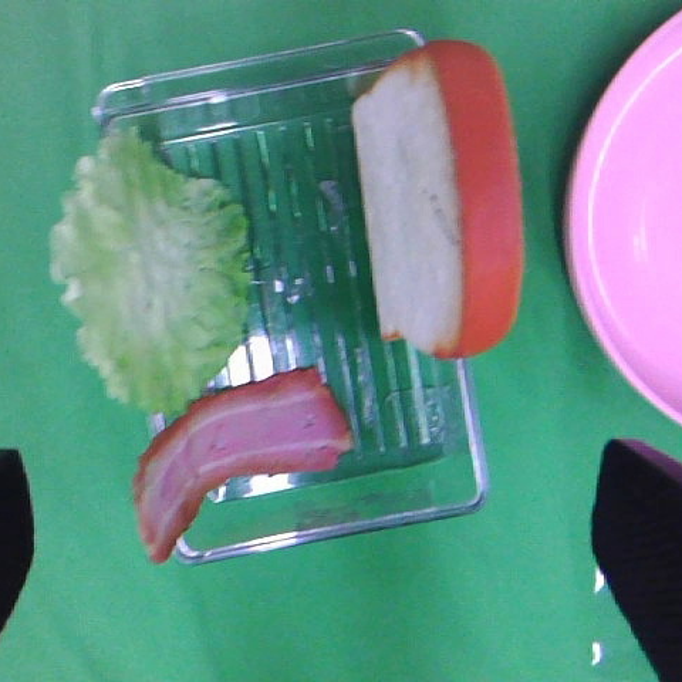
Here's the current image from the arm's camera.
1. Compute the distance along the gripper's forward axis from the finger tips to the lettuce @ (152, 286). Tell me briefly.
180 mm or so.
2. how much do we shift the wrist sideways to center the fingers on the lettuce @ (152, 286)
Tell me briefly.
65 mm left, approximately.
